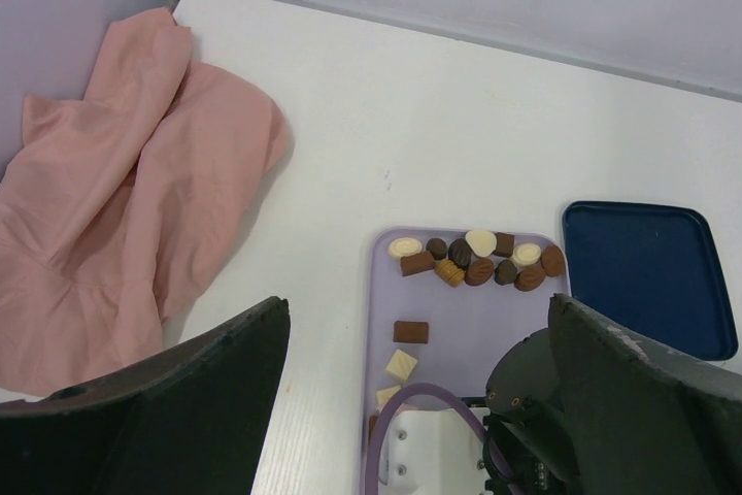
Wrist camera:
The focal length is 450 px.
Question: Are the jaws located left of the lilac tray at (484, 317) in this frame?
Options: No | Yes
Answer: Yes

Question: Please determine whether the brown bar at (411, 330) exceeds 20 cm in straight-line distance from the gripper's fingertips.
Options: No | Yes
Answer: Yes

